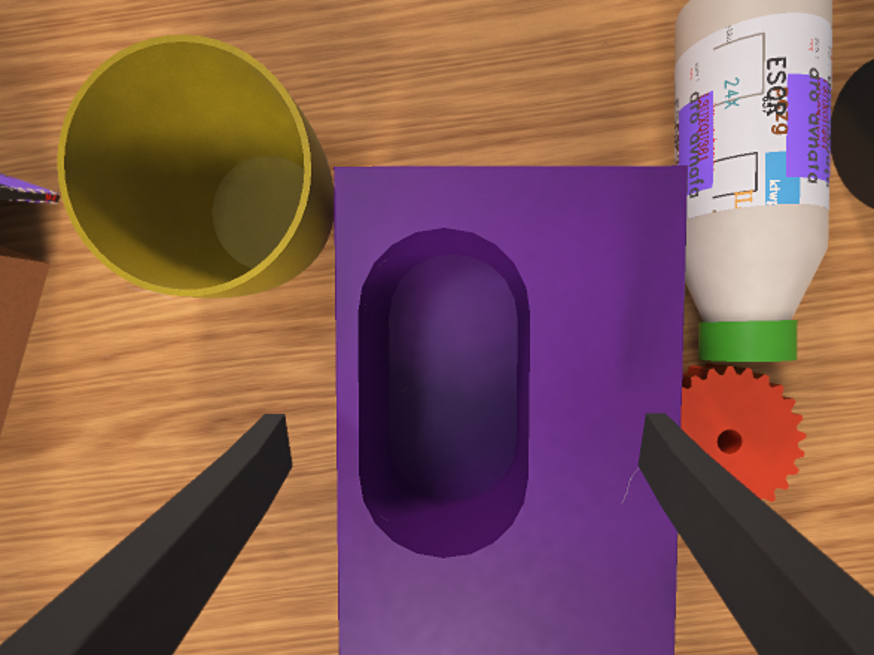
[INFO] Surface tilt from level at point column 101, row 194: 87 deg
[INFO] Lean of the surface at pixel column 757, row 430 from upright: 90 deg
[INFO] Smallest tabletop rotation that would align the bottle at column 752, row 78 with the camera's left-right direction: 89 deg
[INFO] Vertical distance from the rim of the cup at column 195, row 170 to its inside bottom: 2.2 inches
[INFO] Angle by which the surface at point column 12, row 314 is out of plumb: 0 deg
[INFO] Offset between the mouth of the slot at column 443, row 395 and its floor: 1.9 inches
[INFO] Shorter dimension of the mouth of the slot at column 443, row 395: 1.9 inches
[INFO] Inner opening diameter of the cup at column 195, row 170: 2.6 inches
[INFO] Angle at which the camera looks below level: 85 deg
